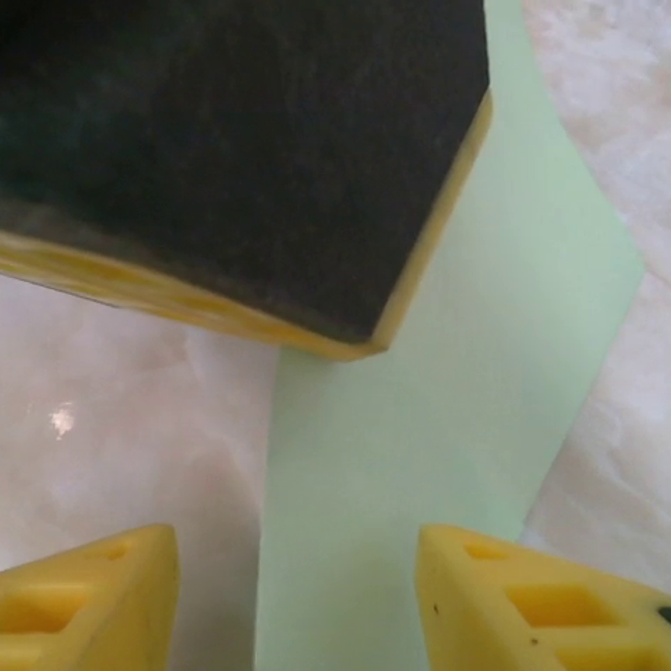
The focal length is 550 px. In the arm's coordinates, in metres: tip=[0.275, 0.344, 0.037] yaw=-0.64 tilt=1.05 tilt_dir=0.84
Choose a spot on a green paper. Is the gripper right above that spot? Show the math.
Green paper: pixel (441, 428)
Going straight down, the gripper lands at: (279, 584)
Gap right in the image ≈ 0.035 m
Gap up in the image ≈ 0.031 m
Image right, in the arm's axes = (cos(yaw), sin(yaw)) = (cos(-0.64), sin(-0.64)) = (0.802, -0.597)
Image up, in the arm's axes = (-sin(yaw), cos(yaw)) = (0.597, 0.802)
Move = gap right · image right + gap up · image up = 0.035 · (0.802, -0.597) + 0.031 · (0.597, 0.802) = (0.047, 0.004) m
Target = tip + move = (0.275, 0.344) + (0.047, 0.004) = (0.322, 0.348) m
Length of the move = √(0.047² + 0.004²) = 0.047 m
Lined up (within 0.02 m)? 0.047 ≥ 0.02, so no
